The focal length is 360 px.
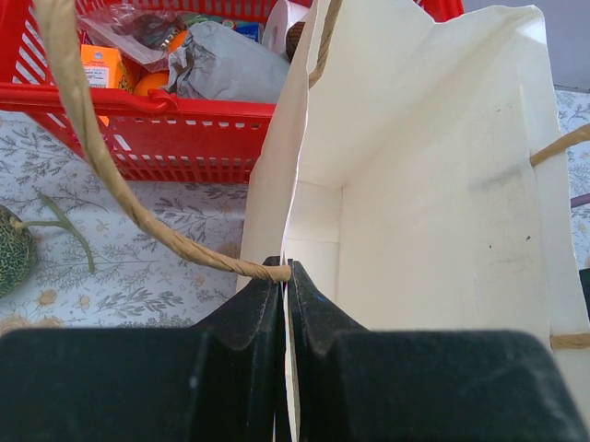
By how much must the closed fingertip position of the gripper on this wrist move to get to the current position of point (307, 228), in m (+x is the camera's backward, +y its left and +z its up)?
(-0.250, -0.023, 0.013)

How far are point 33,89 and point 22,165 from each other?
282 mm

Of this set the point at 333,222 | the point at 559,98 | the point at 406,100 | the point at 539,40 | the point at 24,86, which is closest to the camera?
the point at 539,40

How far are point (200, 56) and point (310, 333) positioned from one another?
1.286 ft

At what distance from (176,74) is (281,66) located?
126 mm

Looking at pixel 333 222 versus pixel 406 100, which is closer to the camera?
pixel 406 100

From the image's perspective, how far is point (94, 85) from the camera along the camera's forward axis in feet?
1.406

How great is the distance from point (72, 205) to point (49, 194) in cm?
3.6

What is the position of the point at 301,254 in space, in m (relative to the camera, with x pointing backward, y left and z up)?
(-0.395, -0.015, -0.033)

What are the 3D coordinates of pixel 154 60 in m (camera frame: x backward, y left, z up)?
(-0.472, 0.176, 0.216)

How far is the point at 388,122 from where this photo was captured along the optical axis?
27.9cm

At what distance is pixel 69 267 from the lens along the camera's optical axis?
471mm

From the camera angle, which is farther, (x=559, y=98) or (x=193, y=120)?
(x=559, y=98)

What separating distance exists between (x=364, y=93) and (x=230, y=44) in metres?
0.211

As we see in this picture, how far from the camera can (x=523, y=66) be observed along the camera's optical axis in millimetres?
195

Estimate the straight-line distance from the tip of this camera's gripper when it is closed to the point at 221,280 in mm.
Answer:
365

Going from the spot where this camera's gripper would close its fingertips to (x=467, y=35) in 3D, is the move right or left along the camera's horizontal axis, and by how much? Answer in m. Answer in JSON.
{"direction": "right", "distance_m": 0.104}

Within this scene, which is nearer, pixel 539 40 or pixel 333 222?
pixel 539 40

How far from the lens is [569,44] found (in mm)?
648

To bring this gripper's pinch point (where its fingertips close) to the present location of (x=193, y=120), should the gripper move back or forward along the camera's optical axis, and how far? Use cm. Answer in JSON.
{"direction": "forward", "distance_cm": 17.0}

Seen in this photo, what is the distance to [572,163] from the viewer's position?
66.5 centimetres

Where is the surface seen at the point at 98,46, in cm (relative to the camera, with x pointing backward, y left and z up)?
(-44.3, 23.5, 22.1)

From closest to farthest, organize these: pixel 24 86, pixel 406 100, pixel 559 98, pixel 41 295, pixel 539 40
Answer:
1. pixel 539 40
2. pixel 406 100
3. pixel 24 86
4. pixel 41 295
5. pixel 559 98

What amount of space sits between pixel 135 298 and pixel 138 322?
1.23 inches

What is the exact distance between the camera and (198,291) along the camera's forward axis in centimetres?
48.9

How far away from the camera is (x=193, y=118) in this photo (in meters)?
0.314

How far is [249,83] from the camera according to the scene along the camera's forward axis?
16.03 inches
